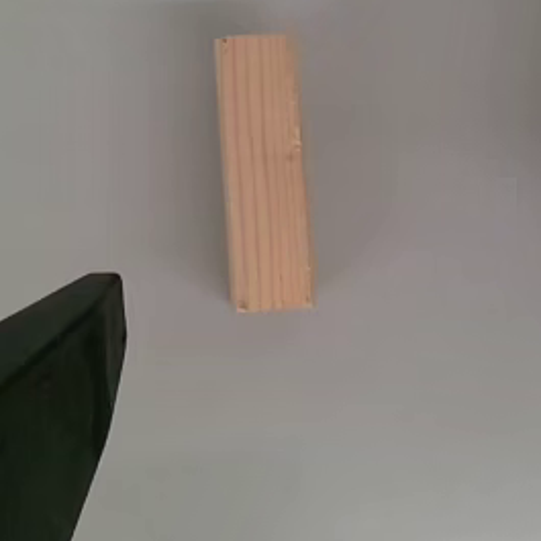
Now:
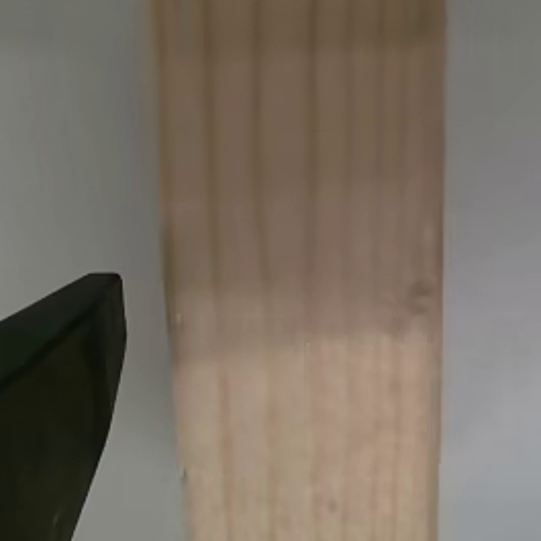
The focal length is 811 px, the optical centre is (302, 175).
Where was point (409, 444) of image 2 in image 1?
[297, 195]
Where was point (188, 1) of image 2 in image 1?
[228, 68]
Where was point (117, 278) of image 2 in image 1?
on the gripper
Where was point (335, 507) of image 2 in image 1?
[276, 218]
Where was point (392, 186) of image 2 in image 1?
[286, 115]
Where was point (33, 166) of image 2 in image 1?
[158, 166]
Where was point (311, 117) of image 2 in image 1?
[262, 97]
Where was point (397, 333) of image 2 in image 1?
[290, 159]
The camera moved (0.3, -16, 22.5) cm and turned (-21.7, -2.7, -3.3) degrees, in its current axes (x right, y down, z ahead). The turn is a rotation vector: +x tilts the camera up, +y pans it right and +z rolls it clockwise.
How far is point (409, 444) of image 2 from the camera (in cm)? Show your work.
Same point in image 1: (297, 195)
Lens distortion: small
Corrected for the turn = (297, 195) rotated by (21.7, 2.7, 3.3) degrees = (345, -124)
Shift in y = -124 - 444 = -568 px
Pixels from centre = -124 - 175 = -299 px
Depth = (focal length * move down - pixels from centre * move ahead) / shift = (811 * (-16) - (-299) * 22.5) / (-568) = (-12976 - (-6727.5)) / (-568) = -6248.5 / (-568) = 11.0 cm
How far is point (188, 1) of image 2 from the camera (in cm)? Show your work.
Same point in image 1: (228, 68)
Lens distortion: small
Corrected for the turn = (228, 68) rotated by (21.7, 2.7, 3.3) degrees = (276, -281)
Shift in y = -281 - 1 = -282 px
Pixels from centre = -281 - 175 = -456 px
Depth = (focal length * move down - pixels from centre * move ahead) / shift = (811 * (-16) - (-456) * 22.5) / (-282) = (-12976 - (-10260)) / (-282) = -2716 / (-282) = 9.6 cm
